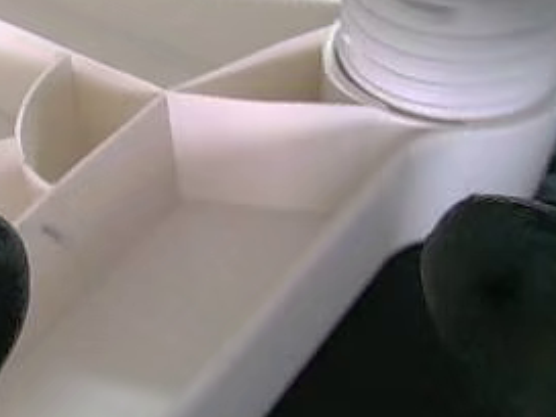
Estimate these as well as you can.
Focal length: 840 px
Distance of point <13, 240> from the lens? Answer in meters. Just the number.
0.093
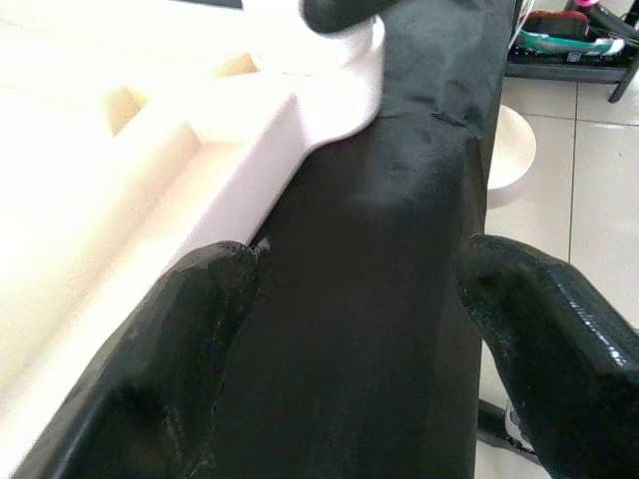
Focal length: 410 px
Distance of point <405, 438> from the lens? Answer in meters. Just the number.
0.138
